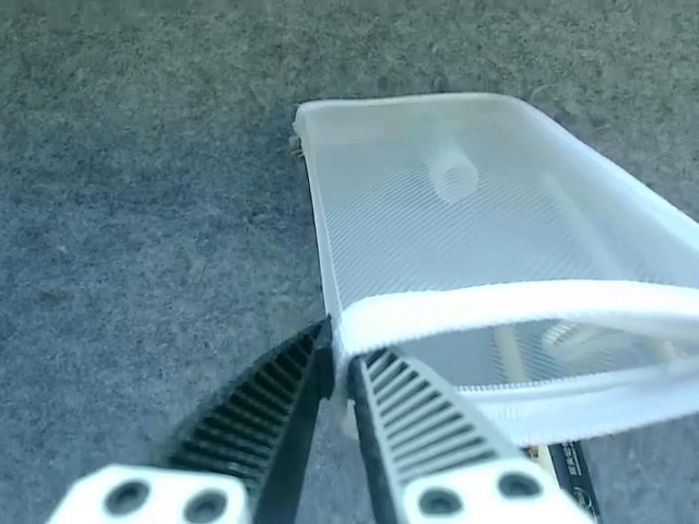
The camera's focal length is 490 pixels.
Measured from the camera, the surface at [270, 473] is 8.1 centimeters away.
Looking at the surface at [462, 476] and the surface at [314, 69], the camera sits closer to the surface at [462, 476].
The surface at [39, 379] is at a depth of 28.1 centimeters.
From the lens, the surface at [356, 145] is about 26.3 centimeters away.
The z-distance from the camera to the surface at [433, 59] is 29.8 centimeters.
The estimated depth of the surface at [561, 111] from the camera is 29.0 centimeters.
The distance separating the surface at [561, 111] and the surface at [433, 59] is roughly 8.2 centimeters.
